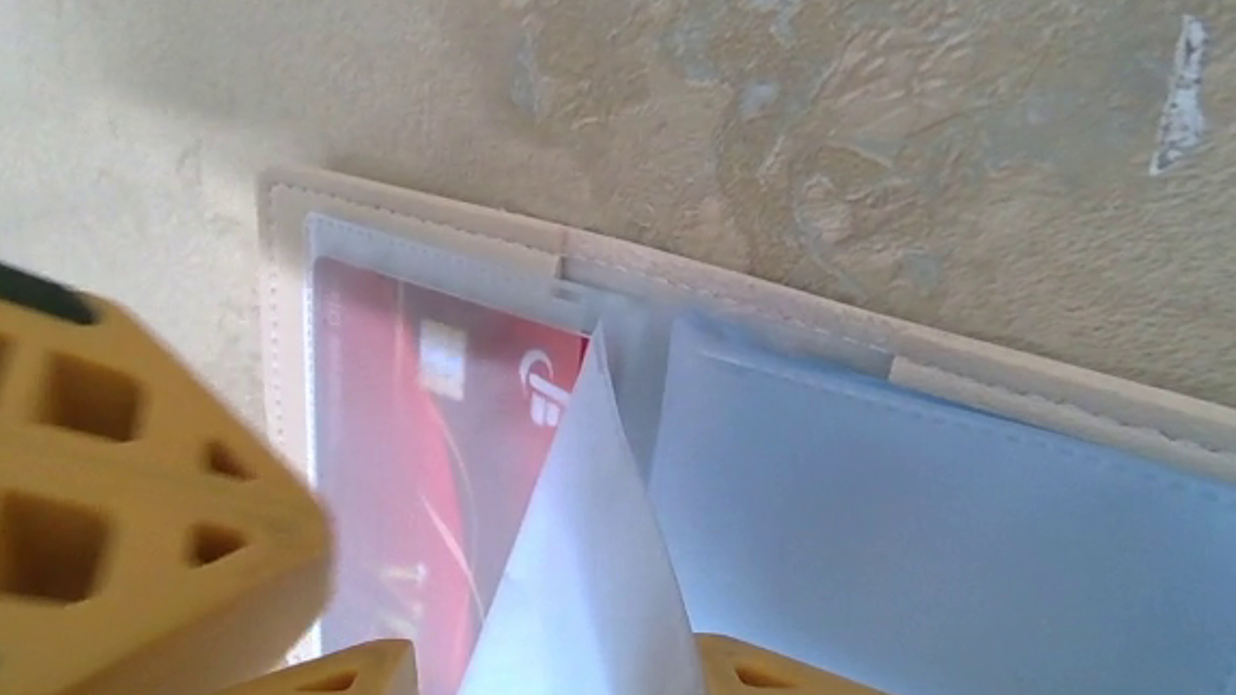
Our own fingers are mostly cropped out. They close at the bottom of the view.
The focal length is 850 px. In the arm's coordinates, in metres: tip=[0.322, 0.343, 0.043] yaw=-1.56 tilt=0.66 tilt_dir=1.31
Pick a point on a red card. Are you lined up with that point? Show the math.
Red card: pixel (444, 390)
Where the gripper would land if lowered vertically: (577, 650)
Gap right in the picture ≈ -0.042 m
Gap up in the picture ≈ 0.016 m
Picture right, in the arm's axes = (cos(yaw), sin(yaw)) = (cos(-1.56), sin(-1.56)) = (0.011, -1.000)
Picture up, in the arm's axes = (-sin(yaw), cos(yaw)) = (1.000, 0.011)
Move = gap right × picture right + gap up × picture up = -0.042 × (0.011, -1.000) + 0.016 × (1.000, 0.011) = (0.016, 0.042) m
New position = tip + move = (0.322, 0.343) + (0.016, 0.042) = (0.338, 0.385) m
Length of the move = √(0.016² + 0.042²) = 0.045 m
Lined up (within 0.02 m)? 0.045 ≥ 0.02, so no
